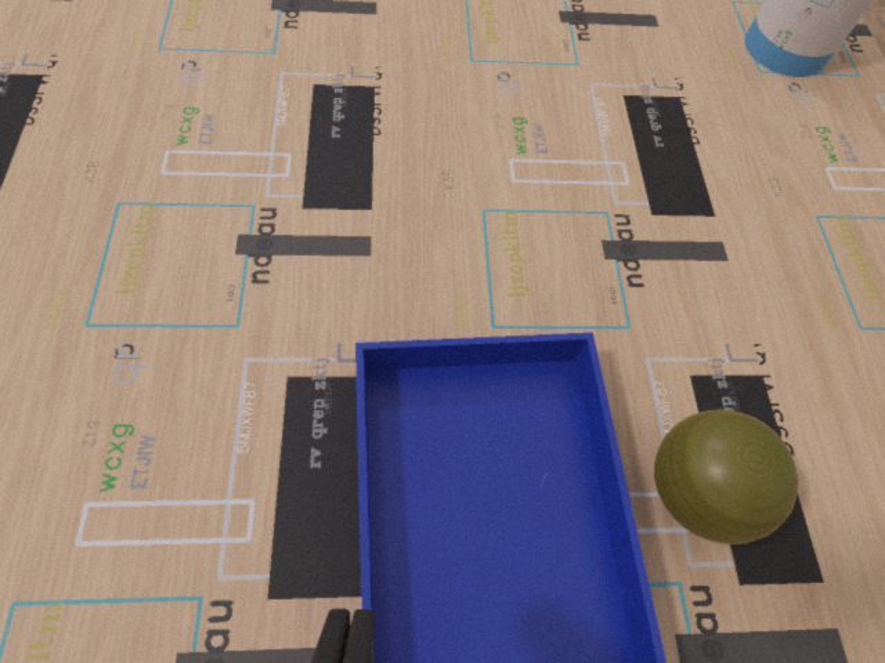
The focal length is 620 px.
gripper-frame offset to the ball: 4.7 inches to the right; 0.2 inches up; 2.7 inches forward
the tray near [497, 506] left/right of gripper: right
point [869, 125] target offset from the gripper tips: 10.9 inches to the right; 5.6 inches up; 9.9 inches forward
